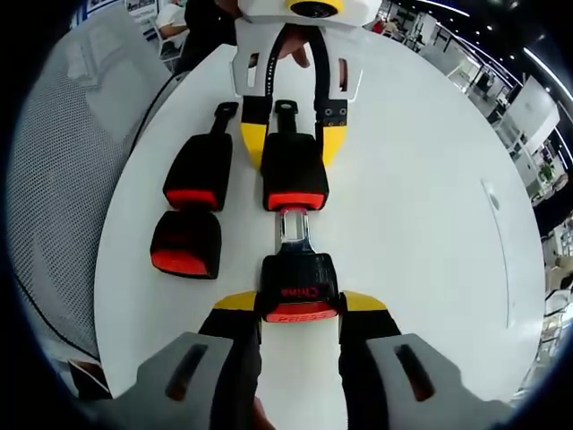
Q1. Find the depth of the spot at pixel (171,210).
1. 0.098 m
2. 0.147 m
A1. 2

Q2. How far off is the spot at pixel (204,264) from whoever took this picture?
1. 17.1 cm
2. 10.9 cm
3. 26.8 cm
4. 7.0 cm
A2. 2

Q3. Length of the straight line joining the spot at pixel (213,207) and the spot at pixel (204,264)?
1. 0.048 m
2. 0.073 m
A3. 1

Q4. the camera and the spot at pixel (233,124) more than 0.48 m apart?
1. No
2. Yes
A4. 1

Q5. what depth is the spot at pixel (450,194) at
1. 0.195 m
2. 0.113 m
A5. 1

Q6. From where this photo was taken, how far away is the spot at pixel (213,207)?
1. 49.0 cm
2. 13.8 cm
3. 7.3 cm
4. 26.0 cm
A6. 2

